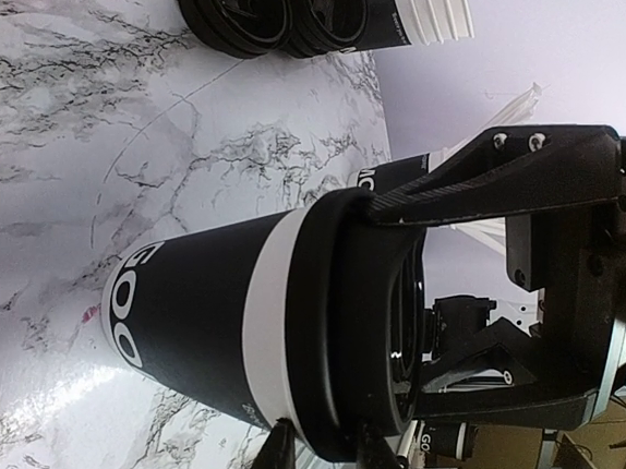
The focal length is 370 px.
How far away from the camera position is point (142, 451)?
5.80 inches

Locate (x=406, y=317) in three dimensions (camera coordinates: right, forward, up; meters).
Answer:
(0.026, 0.099, -0.023)

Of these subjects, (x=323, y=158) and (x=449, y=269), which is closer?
(x=323, y=158)

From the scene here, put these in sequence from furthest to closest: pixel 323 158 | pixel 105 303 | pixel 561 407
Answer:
pixel 323 158, pixel 105 303, pixel 561 407

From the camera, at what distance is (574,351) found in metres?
0.114

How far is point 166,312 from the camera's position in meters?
0.105

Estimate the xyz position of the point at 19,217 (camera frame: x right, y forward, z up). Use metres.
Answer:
(-0.114, 0.111, 0.007)

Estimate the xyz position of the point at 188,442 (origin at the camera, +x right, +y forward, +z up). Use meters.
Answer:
(-0.070, 0.175, -0.115)

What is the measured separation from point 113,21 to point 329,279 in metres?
0.172

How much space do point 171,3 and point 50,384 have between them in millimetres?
211

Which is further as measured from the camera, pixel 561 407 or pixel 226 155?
pixel 226 155

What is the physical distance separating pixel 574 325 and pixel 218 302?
0.127 meters

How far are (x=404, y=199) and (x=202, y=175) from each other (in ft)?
0.465

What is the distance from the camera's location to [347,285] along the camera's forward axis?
85mm

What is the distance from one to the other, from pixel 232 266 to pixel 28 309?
93 millimetres

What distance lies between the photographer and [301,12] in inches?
9.39

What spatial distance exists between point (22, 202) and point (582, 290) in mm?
213

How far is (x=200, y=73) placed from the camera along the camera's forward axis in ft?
0.676

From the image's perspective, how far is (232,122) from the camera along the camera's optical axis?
0.233 m

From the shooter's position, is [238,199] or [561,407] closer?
[561,407]

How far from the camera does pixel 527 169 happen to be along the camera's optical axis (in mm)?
87

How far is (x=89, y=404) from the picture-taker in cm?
12.9

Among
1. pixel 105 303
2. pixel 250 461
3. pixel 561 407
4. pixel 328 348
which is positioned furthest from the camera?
pixel 250 461
